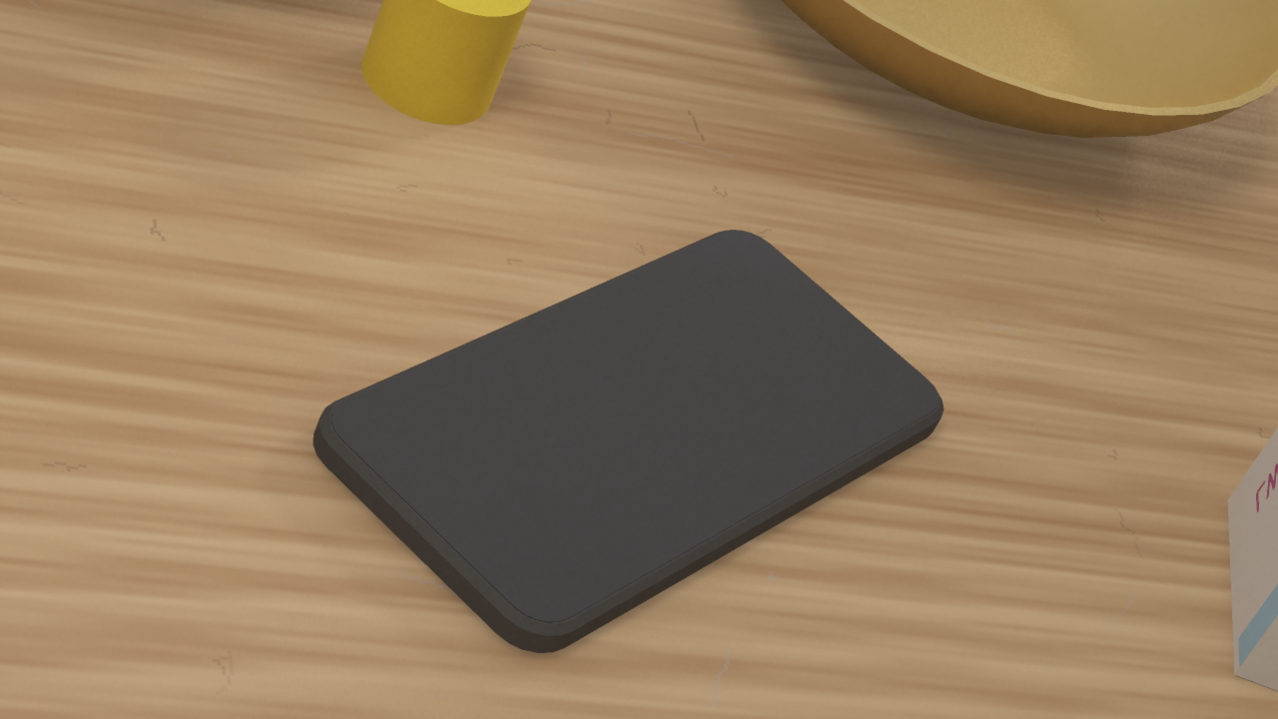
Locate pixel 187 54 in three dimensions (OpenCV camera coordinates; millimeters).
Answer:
(-103, -70, 626)

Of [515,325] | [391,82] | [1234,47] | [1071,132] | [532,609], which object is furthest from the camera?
[1234,47]

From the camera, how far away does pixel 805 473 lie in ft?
1.899

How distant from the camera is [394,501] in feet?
1.741

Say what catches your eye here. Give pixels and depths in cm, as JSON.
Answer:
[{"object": "phone", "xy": [625, 435], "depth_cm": 56.8}]

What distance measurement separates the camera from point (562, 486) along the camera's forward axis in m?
0.549

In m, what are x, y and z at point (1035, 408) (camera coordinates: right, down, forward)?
(0.092, 0.012, 0.639)

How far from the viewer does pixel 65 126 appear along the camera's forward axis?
1.942 ft

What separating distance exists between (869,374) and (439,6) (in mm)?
127

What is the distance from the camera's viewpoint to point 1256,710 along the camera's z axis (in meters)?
0.586

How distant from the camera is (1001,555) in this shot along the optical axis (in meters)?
0.595

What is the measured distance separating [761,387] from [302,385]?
0.336ft

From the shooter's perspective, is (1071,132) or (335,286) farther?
(1071,132)

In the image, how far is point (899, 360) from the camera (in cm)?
62.0

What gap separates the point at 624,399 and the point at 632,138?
0.351 feet

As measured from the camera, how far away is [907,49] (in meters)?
0.670

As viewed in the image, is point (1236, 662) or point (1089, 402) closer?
point (1236, 662)

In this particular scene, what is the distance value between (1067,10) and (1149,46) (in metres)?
0.026
